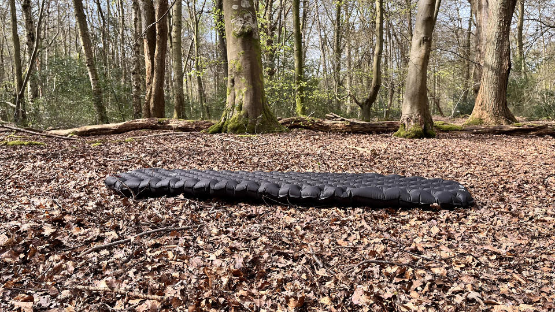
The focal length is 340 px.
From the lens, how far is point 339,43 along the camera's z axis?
651 inches

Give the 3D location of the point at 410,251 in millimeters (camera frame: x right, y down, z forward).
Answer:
(977, 704, 2469)

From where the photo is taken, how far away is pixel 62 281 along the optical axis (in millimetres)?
2072

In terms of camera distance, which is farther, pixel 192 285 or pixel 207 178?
pixel 207 178

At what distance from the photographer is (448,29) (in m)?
20.5

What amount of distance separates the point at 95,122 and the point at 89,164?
7.67 metres

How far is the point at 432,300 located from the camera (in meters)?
1.92

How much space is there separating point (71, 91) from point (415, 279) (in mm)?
12906

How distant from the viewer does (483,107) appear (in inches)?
358

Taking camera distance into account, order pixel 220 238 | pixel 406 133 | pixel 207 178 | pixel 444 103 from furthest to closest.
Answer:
1. pixel 444 103
2. pixel 406 133
3. pixel 207 178
4. pixel 220 238

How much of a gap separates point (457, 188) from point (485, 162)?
232cm

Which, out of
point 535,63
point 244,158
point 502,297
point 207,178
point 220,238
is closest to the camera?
point 502,297

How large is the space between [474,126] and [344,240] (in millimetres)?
7556

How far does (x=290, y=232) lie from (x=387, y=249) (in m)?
0.80

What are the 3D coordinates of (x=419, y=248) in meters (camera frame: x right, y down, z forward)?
(1.06, 0.69, 2.51)

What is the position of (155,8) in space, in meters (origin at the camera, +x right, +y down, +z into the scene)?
(-4.50, -5.41, 12.33)

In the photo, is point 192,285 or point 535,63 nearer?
point 192,285

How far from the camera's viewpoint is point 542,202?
336 centimetres

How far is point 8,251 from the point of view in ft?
7.73

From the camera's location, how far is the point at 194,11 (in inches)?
642

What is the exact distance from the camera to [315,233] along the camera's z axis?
9.32 feet

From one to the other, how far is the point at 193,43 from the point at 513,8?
47.6ft

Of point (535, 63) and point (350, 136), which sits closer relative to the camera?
point (350, 136)
